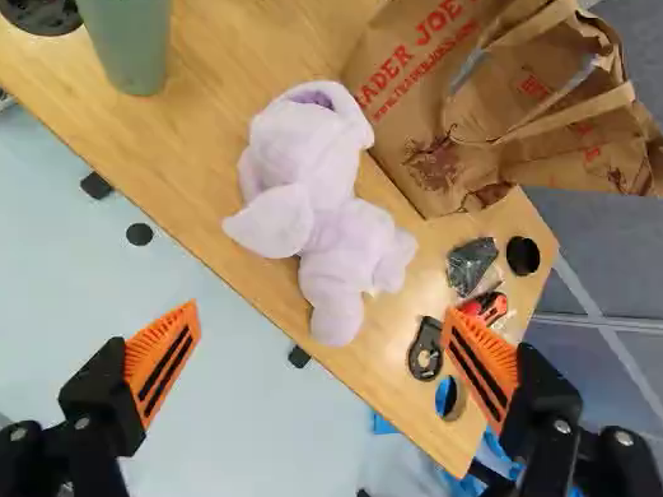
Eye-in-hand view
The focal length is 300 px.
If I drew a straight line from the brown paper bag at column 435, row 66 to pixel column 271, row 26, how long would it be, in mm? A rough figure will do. 243 millimeters
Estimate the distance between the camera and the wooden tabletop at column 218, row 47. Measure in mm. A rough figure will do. 399 millimeters
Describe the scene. A pale purple plush toy lies on a light wooden tabletop, with brown Trader Joe's paper bags and a green cylindrical object nearby. A few small items, including a roll of tape, sit near one corner of the table. Two black gripper fingers with orange ribbed tips reach in from the bottom of the view.
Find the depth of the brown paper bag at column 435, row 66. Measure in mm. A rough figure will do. 396 millimeters
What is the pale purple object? A soft plush toy
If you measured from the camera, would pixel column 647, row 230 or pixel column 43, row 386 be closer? Pixel column 647, row 230
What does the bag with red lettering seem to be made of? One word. Paper
